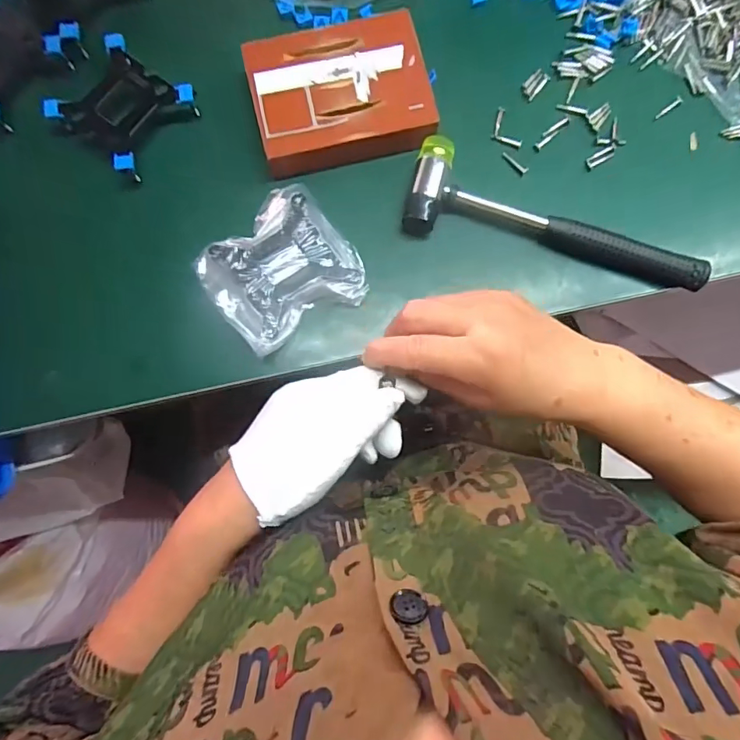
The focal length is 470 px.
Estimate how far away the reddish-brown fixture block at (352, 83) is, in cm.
38.1
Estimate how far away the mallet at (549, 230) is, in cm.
37.4
